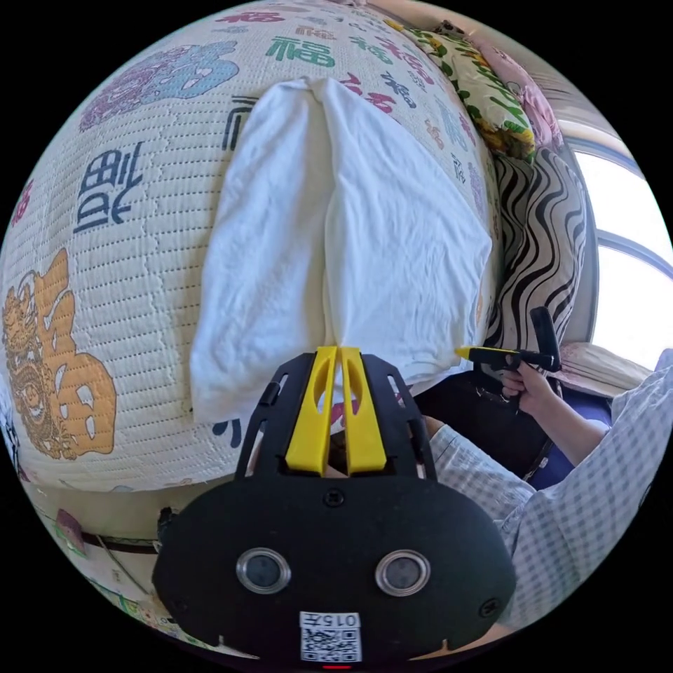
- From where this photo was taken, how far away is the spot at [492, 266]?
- approximately 0.551 meters
